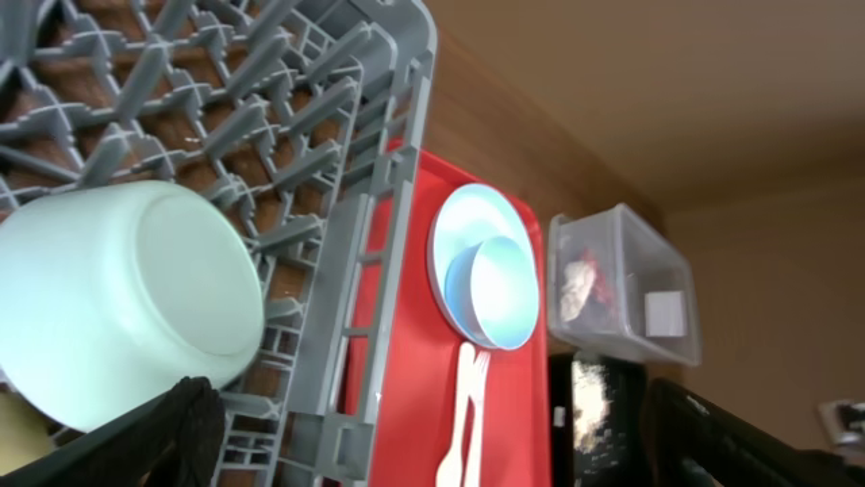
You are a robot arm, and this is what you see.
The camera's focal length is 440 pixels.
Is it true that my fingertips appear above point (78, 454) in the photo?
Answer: Yes.
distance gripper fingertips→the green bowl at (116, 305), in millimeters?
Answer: The gap from the gripper tips to the green bowl at (116, 305) is around 130 mm.
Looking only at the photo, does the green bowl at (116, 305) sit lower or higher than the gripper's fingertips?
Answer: In the photo, the green bowl at (116, 305) appears higher than the gripper's fingertips.
